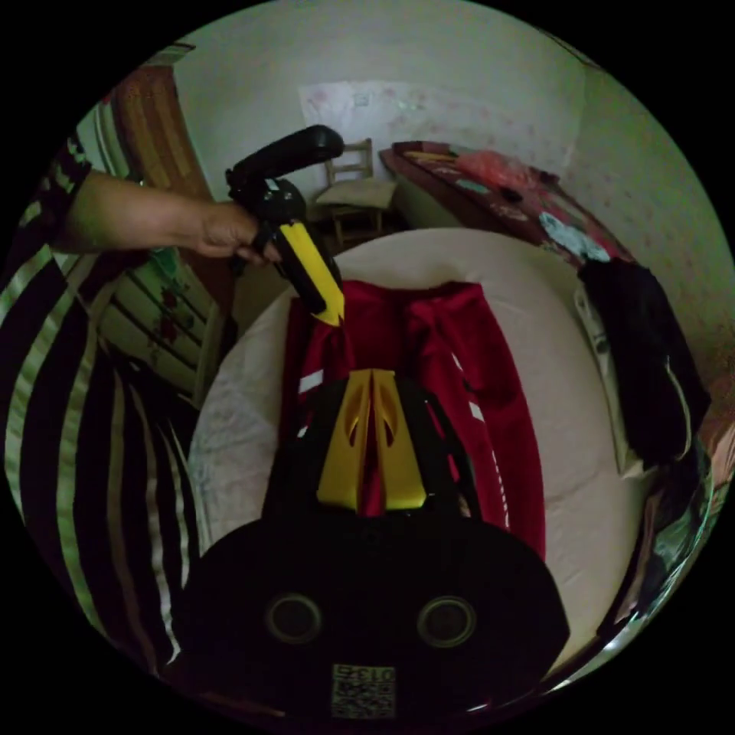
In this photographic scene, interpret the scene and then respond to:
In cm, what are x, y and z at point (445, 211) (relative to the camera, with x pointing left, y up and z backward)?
(-38.9, 85.0, -89.7)

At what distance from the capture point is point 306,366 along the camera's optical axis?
251mm

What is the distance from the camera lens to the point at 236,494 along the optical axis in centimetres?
19.7

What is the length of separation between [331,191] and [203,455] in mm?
1641

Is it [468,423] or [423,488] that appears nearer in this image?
[423,488]

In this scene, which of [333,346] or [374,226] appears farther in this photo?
[374,226]

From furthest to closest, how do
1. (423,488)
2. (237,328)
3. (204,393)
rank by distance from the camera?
(237,328) → (204,393) → (423,488)

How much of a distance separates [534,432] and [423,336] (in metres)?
0.186

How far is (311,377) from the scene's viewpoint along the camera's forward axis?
9.76 inches

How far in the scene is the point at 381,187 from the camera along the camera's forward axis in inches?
44.76

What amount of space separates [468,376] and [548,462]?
0.166 m

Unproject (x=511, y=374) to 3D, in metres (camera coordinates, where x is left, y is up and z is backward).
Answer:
(-0.185, 0.001, -0.250)

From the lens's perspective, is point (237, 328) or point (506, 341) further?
point (237, 328)

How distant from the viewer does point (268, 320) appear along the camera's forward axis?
29.9cm

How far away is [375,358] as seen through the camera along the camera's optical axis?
0.263 m

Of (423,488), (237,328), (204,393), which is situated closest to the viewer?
(423,488)

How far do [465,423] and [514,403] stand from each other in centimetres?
8.8

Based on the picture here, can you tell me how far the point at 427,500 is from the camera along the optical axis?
0.199 ft

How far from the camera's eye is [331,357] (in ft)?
0.848

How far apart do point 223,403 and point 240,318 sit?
4.394 feet

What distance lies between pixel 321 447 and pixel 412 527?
0.043 m

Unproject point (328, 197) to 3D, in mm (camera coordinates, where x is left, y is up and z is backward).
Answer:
(276, 1138, -1101)

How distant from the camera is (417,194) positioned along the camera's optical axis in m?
1.072
